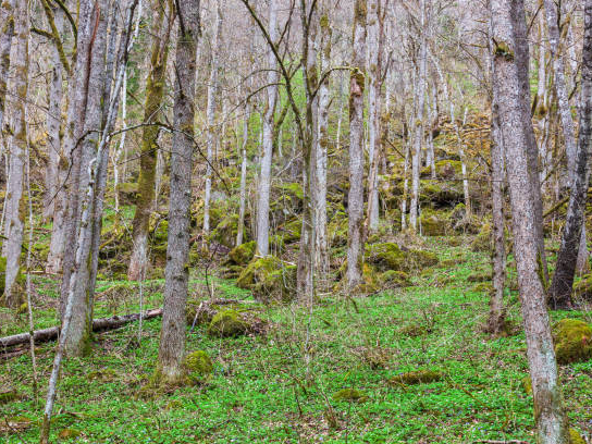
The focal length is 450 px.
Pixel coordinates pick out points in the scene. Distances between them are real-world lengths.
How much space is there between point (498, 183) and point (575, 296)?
324cm

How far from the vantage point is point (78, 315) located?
8.08m

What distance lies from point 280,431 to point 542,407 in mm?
2712

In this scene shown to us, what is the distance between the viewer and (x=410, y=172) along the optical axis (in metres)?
24.2

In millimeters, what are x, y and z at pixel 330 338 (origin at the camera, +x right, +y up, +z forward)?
(650, -2213, 8508)

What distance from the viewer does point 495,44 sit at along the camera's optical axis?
13.7 ft

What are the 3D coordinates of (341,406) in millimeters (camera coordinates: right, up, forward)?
(555, -2263, 5513)

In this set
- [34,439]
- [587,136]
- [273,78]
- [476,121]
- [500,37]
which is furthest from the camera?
[476,121]

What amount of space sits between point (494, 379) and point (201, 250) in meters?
15.1

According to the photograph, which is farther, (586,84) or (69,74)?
(69,74)

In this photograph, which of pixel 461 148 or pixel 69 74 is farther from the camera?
pixel 461 148

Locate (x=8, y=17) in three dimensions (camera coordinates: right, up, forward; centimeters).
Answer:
(-648, 460, 1035)

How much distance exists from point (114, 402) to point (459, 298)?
25.4 feet

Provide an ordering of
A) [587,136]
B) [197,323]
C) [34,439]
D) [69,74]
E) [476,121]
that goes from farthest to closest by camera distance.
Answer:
[476,121] > [69,74] > [197,323] > [587,136] > [34,439]

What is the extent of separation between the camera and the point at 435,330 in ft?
27.8

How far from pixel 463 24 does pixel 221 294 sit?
1095 inches

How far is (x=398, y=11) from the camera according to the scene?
112ft

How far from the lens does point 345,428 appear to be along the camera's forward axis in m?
4.86

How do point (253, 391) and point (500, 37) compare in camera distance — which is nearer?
point (500, 37)

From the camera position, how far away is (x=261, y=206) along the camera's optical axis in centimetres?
1662

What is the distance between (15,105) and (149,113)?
3.13 m

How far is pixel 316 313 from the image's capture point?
1053cm

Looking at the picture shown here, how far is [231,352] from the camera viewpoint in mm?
8704
